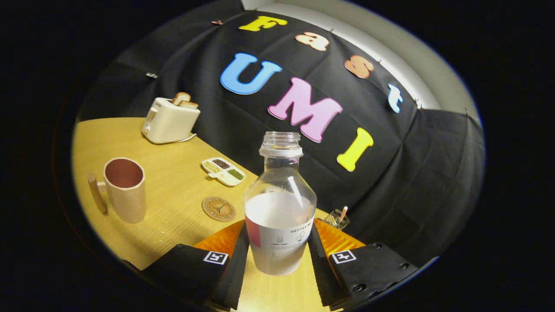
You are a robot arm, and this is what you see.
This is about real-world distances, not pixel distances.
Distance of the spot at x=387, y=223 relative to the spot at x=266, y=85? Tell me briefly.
I'd say 121.7 cm.
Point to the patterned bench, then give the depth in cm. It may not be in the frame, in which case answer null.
null
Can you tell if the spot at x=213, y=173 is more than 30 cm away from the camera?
Yes.
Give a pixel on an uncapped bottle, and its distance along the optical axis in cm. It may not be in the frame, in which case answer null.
x=280, y=208, 9.1 cm
